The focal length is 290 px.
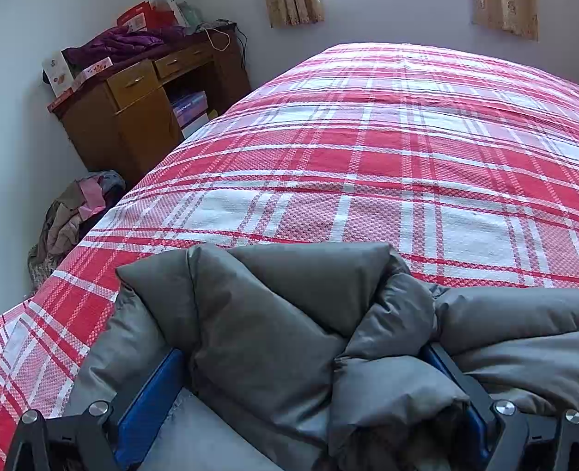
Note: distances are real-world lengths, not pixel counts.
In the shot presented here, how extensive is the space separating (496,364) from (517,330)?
1.9 cm

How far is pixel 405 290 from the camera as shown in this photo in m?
0.10

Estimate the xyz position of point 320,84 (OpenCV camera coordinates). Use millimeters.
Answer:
(49, -252, 425)

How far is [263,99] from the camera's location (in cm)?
40.4

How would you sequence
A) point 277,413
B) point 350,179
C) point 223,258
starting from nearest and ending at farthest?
point 277,413
point 223,258
point 350,179

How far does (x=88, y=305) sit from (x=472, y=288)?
241 mm

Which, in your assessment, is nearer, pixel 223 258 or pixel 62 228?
pixel 223 258

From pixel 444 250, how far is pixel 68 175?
184.6 centimetres

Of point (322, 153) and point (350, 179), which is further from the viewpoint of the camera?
point (322, 153)

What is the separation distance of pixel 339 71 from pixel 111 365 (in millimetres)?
585

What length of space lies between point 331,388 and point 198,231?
0.467 feet

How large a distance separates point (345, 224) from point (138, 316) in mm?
124

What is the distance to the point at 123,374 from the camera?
0.09 m

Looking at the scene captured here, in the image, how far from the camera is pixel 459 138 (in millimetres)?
232

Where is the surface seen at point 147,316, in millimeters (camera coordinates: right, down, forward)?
(-64, 34, 111)

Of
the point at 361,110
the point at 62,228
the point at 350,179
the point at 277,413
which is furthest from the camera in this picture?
the point at 62,228

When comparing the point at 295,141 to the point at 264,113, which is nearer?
the point at 295,141

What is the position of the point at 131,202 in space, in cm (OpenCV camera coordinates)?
(-16.5, -3.8, 26.5)

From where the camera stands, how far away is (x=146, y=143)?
121.9 centimetres

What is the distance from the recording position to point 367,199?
0.18 metres

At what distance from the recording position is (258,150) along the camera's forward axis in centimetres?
26.7

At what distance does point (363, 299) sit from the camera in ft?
0.34

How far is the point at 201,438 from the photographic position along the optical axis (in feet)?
0.25
